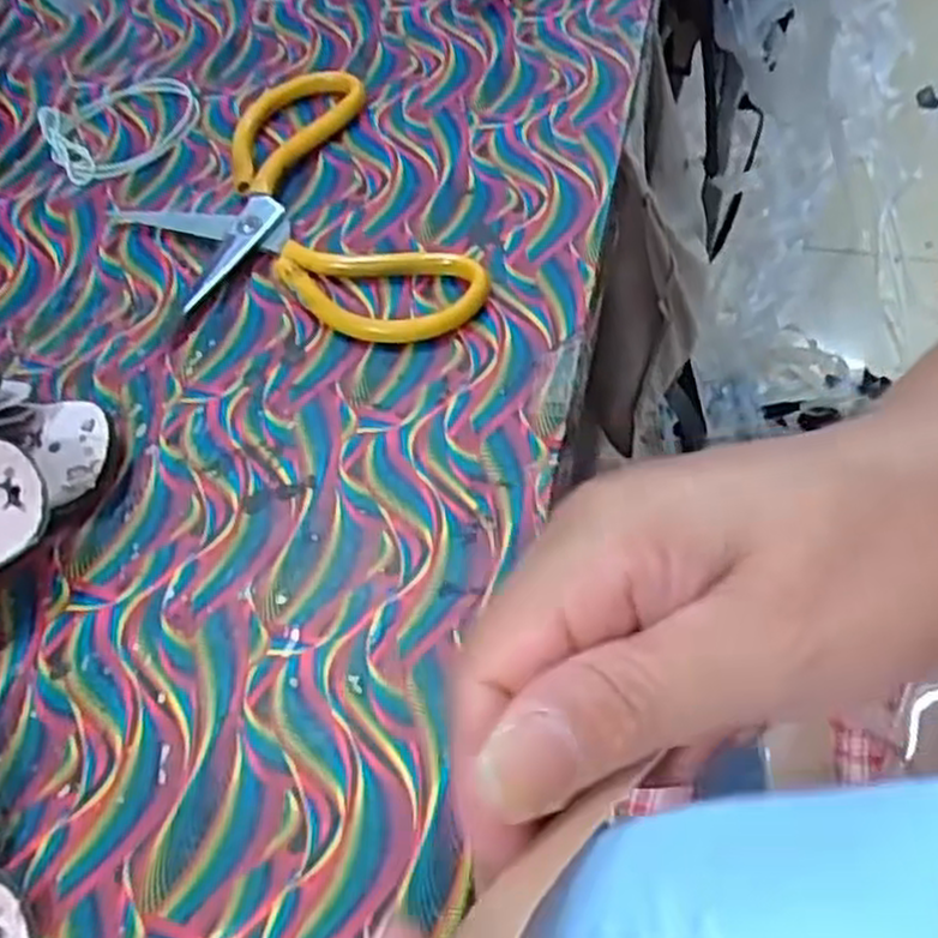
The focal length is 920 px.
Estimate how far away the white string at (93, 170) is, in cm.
49.8
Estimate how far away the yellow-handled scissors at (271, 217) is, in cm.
44.3
